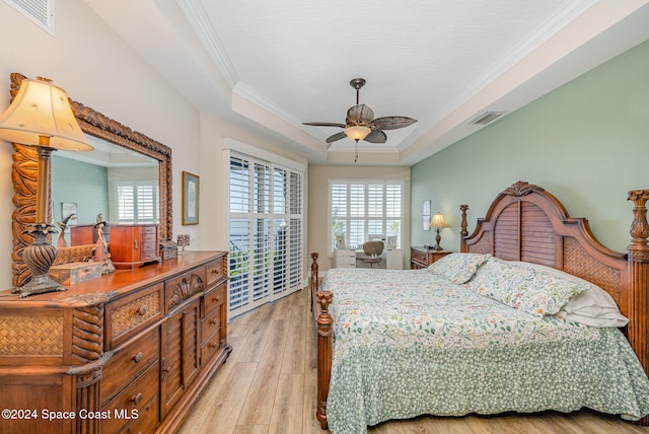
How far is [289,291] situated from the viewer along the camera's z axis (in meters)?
4.73

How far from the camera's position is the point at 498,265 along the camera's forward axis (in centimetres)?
261

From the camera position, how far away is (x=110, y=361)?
1178 millimetres

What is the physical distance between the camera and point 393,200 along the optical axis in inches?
245

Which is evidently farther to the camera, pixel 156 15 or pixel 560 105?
pixel 560 105

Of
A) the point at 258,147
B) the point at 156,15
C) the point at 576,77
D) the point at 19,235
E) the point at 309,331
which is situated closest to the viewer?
the point at 19,235

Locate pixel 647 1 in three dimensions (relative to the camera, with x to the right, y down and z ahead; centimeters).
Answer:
(177, -118, 151)

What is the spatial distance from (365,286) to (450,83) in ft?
7.90

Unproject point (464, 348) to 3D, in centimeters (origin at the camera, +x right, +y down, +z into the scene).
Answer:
(91, 86, 180)

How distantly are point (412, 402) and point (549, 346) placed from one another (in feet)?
3.23

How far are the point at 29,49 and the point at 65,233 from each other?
89cm

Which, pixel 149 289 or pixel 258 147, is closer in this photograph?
pixel 149 289

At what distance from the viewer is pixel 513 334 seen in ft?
5.99

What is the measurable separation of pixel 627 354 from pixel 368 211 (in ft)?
15.2

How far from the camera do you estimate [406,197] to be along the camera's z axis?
6199 millimetres

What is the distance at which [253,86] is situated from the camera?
3168 millimetres

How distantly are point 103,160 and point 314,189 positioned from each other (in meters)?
4.52

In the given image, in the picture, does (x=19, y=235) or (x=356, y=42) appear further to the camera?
(x=356, y=42)

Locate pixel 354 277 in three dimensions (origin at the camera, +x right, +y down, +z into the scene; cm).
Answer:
(33, 67, 308)

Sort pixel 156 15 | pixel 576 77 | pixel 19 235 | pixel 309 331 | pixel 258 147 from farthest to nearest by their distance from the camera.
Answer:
pixel 258 147 → pixel 309 331 → pixel 576 77 → pixel 156 15 → pixel 19 235

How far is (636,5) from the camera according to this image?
1.57 m

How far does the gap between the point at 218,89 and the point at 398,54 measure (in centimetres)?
172

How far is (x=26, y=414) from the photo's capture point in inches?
40.3
